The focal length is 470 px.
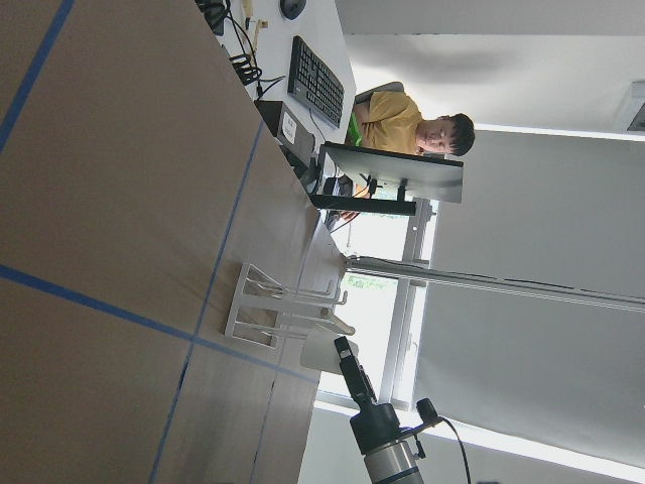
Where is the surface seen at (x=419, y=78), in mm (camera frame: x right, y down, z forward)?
(525, -904, 2543)

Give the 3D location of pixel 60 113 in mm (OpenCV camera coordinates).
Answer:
(-244, -122, 435)

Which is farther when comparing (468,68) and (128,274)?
(468,68)

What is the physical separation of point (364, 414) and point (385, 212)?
26.86 inches

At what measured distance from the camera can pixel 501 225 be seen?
8.789 feet

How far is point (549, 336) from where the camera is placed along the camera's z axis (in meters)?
2.39

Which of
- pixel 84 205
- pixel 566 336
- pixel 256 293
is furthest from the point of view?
pixel 566 336

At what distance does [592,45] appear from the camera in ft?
6.79

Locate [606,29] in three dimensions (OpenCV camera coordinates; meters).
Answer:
(1.212, -0.920, 1.993)

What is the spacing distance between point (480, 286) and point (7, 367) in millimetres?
1250

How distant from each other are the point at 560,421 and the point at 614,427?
0.766 feet

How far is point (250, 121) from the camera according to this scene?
0.80m

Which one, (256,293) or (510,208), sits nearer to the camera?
(256,293)

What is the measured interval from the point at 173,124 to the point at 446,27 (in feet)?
6.45

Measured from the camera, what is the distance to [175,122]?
0.60 meters

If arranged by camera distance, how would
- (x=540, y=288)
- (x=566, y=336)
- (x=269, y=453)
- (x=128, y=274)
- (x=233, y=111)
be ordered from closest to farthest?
(x=128, y=274)
(x=233, y=111)
(x=269, y=453)
(x=540, y=288)
(x=566, y=336)

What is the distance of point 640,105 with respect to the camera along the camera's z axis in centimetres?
223.9

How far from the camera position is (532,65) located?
2265 mm

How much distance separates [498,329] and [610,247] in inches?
29.39

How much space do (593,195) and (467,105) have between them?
0.85 meters

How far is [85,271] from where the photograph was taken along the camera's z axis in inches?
19.24

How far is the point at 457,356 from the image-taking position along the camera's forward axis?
8.144 ft

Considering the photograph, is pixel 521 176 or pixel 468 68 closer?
pixel 468 68
